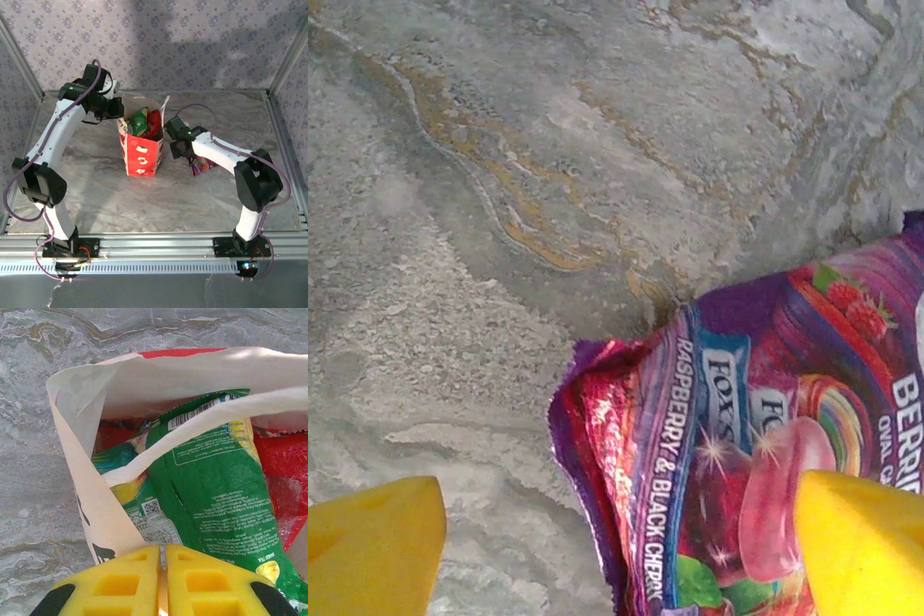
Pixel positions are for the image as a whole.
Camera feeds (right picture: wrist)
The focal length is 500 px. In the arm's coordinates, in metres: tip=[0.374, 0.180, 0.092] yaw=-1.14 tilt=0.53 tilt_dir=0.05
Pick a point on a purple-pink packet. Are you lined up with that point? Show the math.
Purple-pink packet: pixel (781, 425)
Spot straight below the gripper: (585, 447)
Error right in the image ~ 0.052 m
Error up in the image ~ 0.005 m
Image right, in the arm's axes = (cos(yaw), sin(yaw)) = (cos(-1.14), sin(-1.14)) = (0.418, -0.909)
Image up, in the arm's axes = (-sin(yaw), cos(yaw)) = (0.909, 0.418)
Move = error right * image right + error up * image up = 0.052 * (0.418, -0.909) + 0.005 * (0.909, 0.418) = (0.026, -0.045) m
Target = tip + move = (0.374, 0.180) + (0.026, -0.045) = (0.400, 0.135) m
Distance to move = sqrt(0.026**2 + (-0.045)**2) = 0.052 m
Lined up (within 0.02 m)? 0.052 >= 0.02, so no
